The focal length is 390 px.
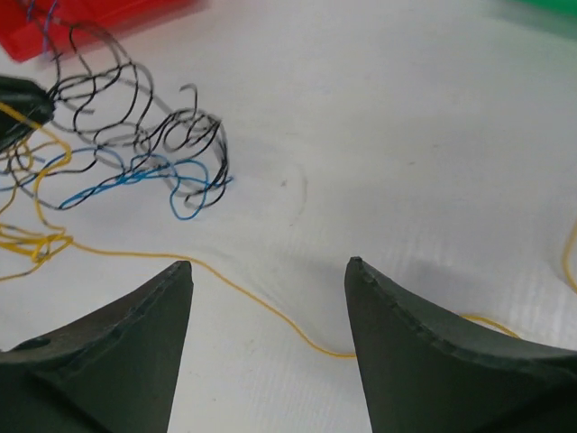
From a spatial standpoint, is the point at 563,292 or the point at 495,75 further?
the point at 495,75

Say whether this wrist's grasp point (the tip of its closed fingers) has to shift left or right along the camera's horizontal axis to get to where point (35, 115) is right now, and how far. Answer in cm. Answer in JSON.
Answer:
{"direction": "left", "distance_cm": 10.5}

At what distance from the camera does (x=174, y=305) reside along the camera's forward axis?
0.386ft

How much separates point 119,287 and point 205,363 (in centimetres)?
10.8

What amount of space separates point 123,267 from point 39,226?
0.440ft

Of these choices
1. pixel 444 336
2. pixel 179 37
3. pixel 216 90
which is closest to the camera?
pixel 444 336

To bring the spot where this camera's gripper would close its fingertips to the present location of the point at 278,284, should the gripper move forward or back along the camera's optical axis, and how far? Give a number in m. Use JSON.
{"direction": "forward", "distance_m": 0.118}

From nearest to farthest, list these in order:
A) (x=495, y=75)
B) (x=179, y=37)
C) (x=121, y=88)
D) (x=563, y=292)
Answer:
(x=563, y=292) < (x=495, y=75) < (x=179, y=37) < (x=121, y=88)

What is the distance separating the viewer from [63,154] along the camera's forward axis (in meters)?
0.385

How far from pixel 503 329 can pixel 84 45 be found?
450 millimetres

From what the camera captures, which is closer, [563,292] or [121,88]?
[563,292]

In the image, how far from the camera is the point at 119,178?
349 mm

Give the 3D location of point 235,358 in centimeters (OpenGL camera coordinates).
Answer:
(-3.8, -10.1, -27.3)

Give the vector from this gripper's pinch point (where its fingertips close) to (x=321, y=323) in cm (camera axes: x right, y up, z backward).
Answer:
(2.9, -4.9, -10.1)

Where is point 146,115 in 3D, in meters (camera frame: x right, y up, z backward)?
(-0.128, 0.090, -0.345)

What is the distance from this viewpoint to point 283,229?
10.67 inches

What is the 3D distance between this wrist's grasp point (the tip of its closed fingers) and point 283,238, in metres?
0.121

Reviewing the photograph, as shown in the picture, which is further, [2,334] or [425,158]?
[2,334]

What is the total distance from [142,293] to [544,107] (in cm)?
22.5

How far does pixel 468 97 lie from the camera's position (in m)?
0.233

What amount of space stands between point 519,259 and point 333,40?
0.608 feet

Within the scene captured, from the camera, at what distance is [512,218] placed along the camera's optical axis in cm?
21.5

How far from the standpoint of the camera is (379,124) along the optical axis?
0.254 m

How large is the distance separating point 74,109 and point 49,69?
78 mm

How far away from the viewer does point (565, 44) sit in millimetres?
216

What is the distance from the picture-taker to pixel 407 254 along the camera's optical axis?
0.234 meters

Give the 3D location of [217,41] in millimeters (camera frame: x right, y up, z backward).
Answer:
(-59, 145, -321)
